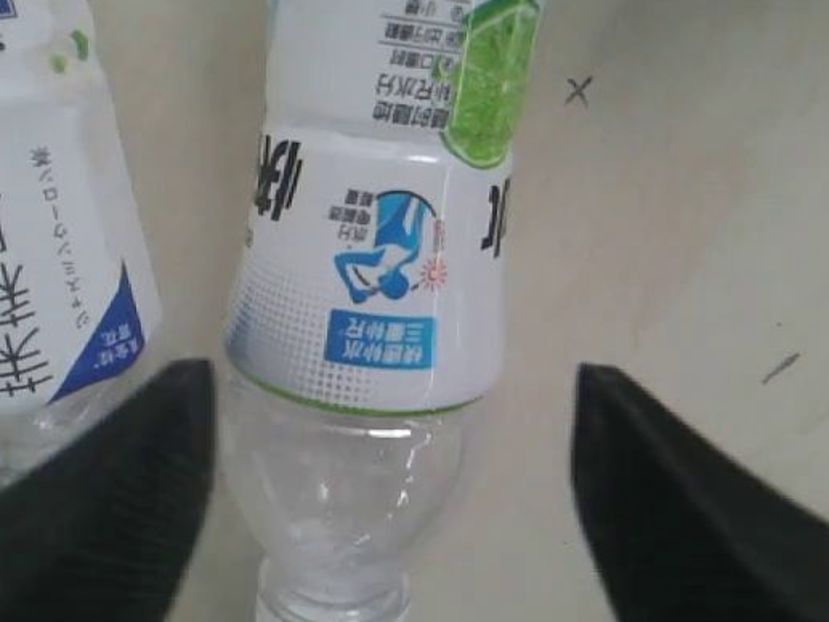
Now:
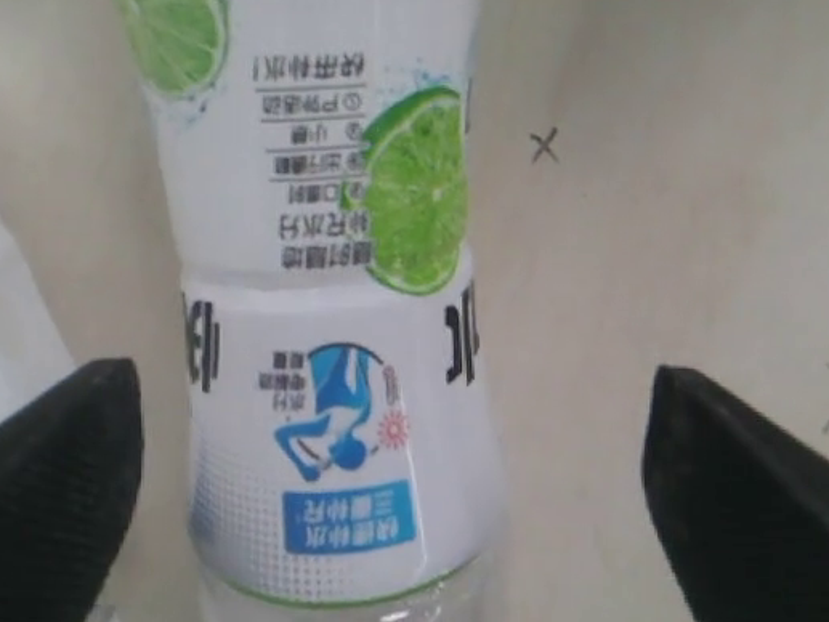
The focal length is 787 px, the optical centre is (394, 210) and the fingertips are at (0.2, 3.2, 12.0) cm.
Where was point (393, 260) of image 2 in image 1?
[462, 132]
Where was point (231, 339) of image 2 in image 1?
[310, 174]
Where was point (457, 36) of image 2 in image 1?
out of view
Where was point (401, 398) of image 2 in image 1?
[445, 249]
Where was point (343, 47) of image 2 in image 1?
out of view
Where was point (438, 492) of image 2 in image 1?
[455, 338]
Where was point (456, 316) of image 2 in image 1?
[497, 196]
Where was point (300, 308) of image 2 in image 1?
[379, 156]
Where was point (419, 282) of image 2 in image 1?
[477, 157]
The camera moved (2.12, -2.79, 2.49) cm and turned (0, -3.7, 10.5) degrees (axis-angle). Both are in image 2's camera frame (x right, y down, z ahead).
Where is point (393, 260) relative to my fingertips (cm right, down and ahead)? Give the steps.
Match in image 1: (462, 132)
Lens distortion: small
Corrected for the turn = (462, 132) rotated by (0, 3.7, -10.5) degrees = (498, 116)
Parallax in y = 116 - 260 = -144 px
Pixels from centre = 116 - 210 = -94 px
Depth = (focal length * move down - pixels from centre * move ahead) / parallax = (787 * (-2.79) - (-94) * 2.49) / (-144) = (-2195.73 - (-234.06)) / (-144) = -1961.67 / (-144) = 13.6 cm
Right of the camera = (x - centre x) * depth / focal length = (393 - 394) * 13.6 / 787 = 0.0 cm
Down from the camera = (y - centre y) * depth / focal length = (260 - 210) * 13.6 / 787 = 0.9 cm
Offset = (right, down, depth) - fingertips = (0.0, 0.9, 13.6) - (0.2, 3.2, 12.0) = (-0.2, -2.3, 1.6) cm
Would closing now pinch that exact spot? no
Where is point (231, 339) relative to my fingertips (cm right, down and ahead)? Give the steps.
Match in image 1: (310, 174)
Lens distortion: small
Corrected for the turn = (310, 174) rotated by (0, 3.7, -10.5) degrees = (356, 185)
Parallax in y = 185 - 339 = -154 px
Pixels from centre = 185 - 210 = -25 px
Depth = (focal length * move down - pixels from centre * move ahead) / parallax = (787 * (-2.79) - (-25) * 2.49) / (-154) = (-2195.73 - (-62.25)) / (-154) = -2133.48 / (-154) = 13.9 cm
Right of the camera = (x - centre x) * depth / focal length = (231 - 394) * 13.9 / 787 = -2.9 cm
Down from the camera = (y - centre y) * depth / focal length = (339 - 210) * 13.9 / 787 = 2.3 cm
Offset = (right, down, depth) - fingertips = (-2.9, 2.3, 13.9) - (0.2, 3.2, 12.0) = (-3.1, -0.9, 1.9) cm
Would closing now pinch that exact spot? no
